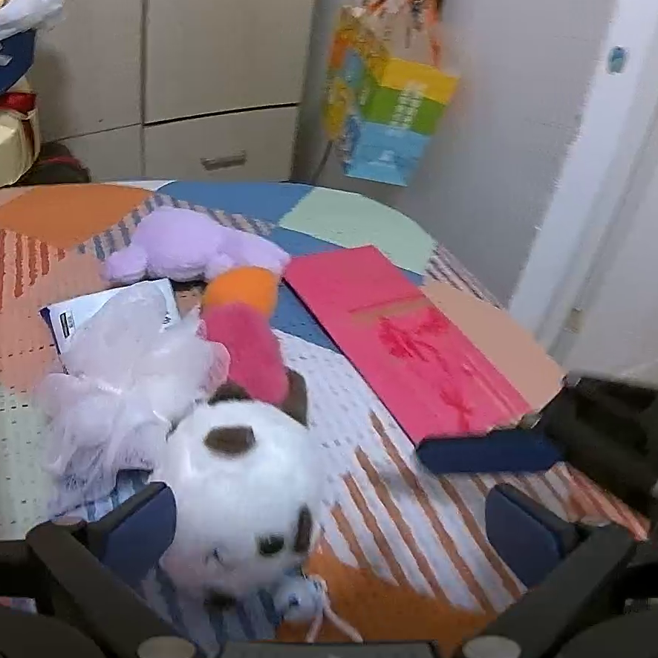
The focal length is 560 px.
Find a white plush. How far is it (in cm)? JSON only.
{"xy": [246, 497], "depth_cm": 18.1}
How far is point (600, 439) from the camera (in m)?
0.18
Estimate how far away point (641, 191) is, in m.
0.66
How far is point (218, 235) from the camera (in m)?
0.34
